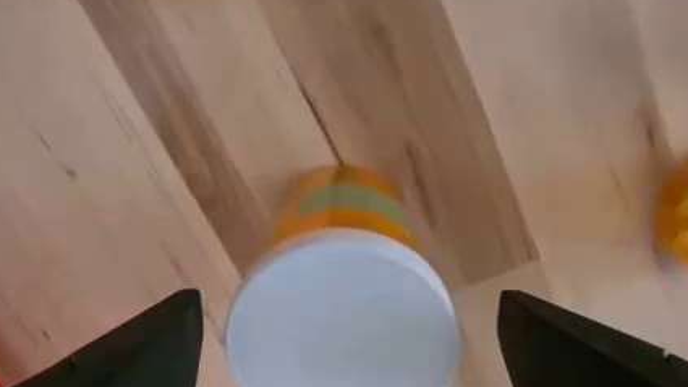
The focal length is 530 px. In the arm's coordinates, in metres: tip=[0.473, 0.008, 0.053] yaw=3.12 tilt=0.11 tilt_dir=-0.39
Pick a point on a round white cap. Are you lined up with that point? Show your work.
Round white cap: at (344, 321)
Going straight down, the gripper lands at: (356, 310)
Error right in the picture ≈ -0.002 m
Error up in the picture ≈ 0.003 m
Picture right, in the arm's axes = (cos(yaw), sin(yaw)) = (cos(3.12), sin(3.12)) = (-1.000, 0.022)
Picture up, in the arm's axes = (-sin(yaw), cos(yaw)) = (-0.022, -1.000)
Move = error right × picture right + error up × picture up = -0.002 × (-1.000, 0.022) + 0.003 × (-0.022, -1.000) = (0.002, -0.003) m
Target = tip + move = (0.473, 0.008) + (0.002, -0.003) = (0.475, 0.005) m
Length of the move = √(0.002² + (-0.003)²) = 0.004 m
Lined up (within 0.02 m)? 0.004 < 0.02, so yes
